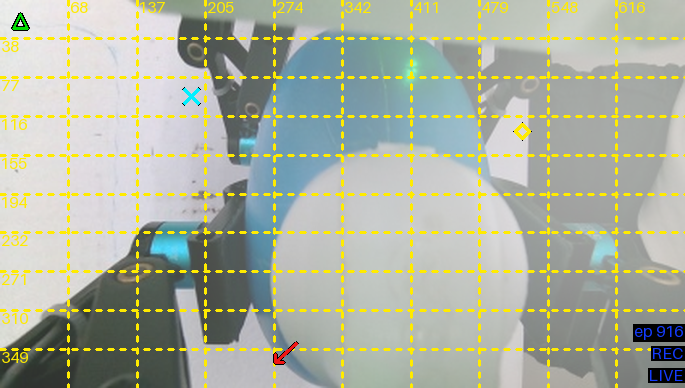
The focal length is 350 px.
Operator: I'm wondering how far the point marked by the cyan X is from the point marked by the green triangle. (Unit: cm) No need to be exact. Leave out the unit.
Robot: 13
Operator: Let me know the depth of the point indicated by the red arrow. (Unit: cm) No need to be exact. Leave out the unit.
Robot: 25
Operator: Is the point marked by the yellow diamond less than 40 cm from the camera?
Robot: Yes
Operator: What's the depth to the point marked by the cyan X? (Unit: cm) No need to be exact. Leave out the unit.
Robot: 25
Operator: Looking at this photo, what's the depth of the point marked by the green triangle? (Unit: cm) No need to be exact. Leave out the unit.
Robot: 25
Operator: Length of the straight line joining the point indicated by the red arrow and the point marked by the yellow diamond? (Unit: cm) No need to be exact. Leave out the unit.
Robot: 25
